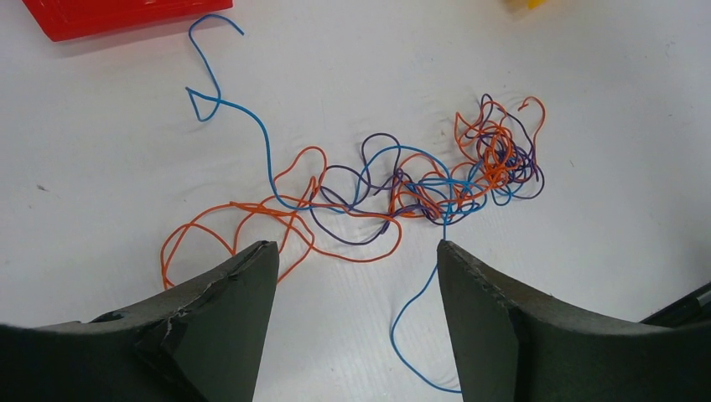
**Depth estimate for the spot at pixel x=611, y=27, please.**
That's 40.1 cm.

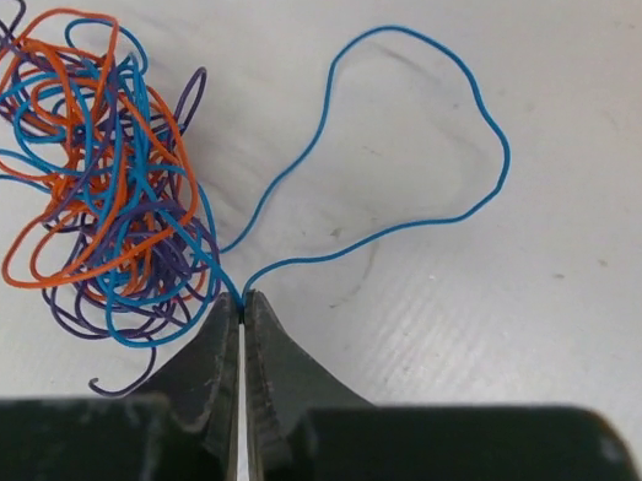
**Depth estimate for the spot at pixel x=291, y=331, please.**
That's 22.1 cm.

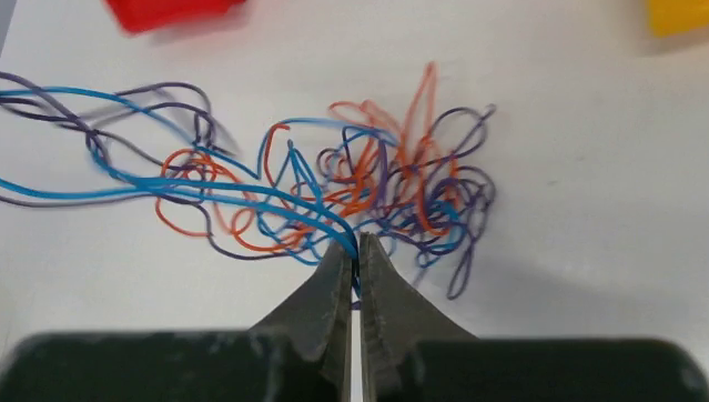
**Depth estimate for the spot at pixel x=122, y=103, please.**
That's 43.0 cm.

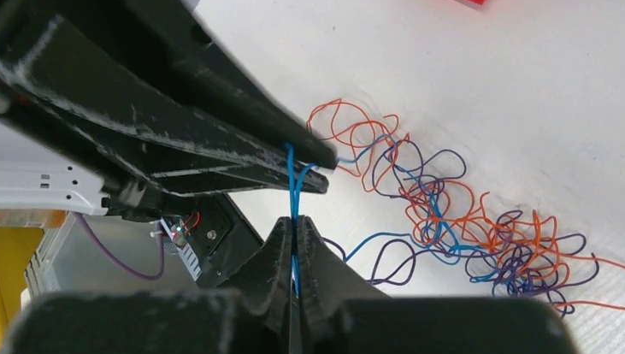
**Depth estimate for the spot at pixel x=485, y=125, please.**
That's 37.1 cm.

